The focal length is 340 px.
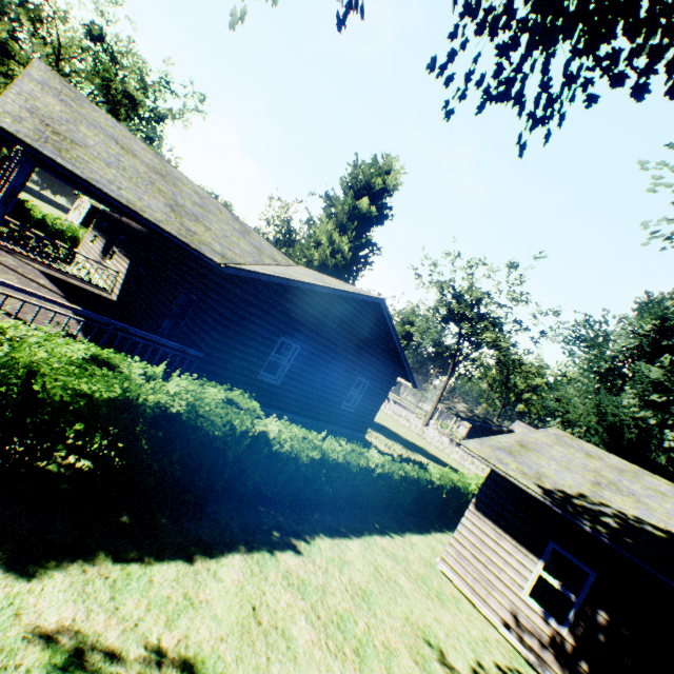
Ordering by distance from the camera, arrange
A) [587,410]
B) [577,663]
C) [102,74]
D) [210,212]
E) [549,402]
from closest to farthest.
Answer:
[577,663] < [210,212] < [102,74] < [587,410] < [549,402]

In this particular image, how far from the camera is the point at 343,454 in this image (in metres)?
9.36

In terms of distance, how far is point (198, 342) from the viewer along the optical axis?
32.8 ft

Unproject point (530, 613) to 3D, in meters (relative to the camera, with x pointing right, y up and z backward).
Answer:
(4.77, -6.83, -8.32)

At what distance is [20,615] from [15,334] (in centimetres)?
348

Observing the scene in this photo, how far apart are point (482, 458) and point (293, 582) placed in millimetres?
5862

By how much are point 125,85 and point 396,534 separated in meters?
42.0

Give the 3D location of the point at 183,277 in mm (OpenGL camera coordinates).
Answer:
(-5510, 2139, -12117)

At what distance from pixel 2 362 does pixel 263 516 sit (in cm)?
572

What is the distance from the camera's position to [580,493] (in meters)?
8.69

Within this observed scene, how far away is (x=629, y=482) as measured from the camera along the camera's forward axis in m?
10.2

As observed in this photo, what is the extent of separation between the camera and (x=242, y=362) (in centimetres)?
1053

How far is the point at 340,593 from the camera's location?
668 centimetres

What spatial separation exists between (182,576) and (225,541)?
48.5 inches

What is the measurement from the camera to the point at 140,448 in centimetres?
549

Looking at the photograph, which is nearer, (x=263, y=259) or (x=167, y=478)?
(x=167, y=478)

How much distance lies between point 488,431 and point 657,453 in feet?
54.5

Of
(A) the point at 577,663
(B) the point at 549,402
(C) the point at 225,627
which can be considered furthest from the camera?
(B) the point at 549,402

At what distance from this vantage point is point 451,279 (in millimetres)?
38906

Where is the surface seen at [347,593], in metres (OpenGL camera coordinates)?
(0.20, -5.16, -6.78)

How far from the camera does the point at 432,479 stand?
1368 cm

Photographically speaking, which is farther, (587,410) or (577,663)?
(587,410)

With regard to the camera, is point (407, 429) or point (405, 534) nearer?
point (405, 534)
